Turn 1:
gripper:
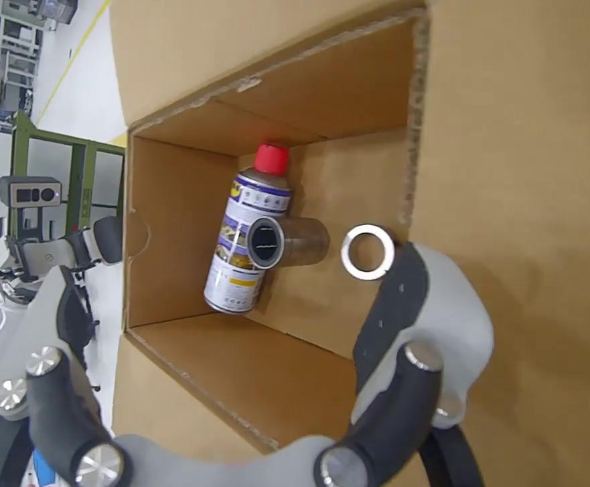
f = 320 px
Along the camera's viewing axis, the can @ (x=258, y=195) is 13.0 inches out.
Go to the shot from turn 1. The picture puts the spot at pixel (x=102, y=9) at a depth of 105.1 inches.
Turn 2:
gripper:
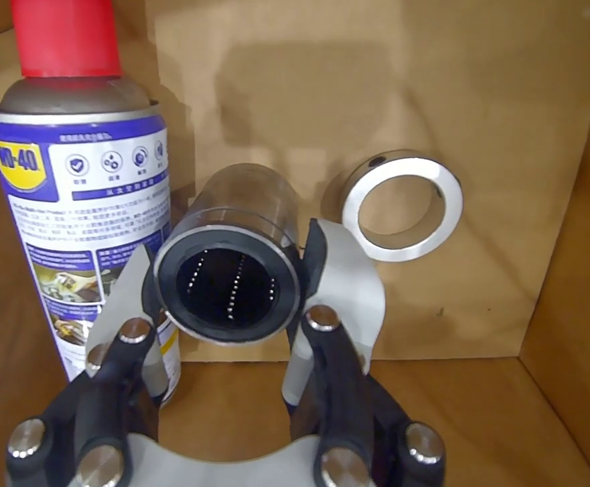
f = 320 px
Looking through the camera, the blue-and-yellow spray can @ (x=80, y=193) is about 3.7 inches away.
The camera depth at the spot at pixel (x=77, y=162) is 3.6 inches.
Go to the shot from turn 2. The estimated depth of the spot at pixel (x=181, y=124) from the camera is 5.7 inches.
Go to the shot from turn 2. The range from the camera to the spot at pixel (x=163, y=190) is 4.8 inches.
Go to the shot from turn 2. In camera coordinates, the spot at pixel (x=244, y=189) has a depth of 4.7 inches.
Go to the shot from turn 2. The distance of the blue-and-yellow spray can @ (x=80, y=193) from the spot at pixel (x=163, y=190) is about 1.3 inches.
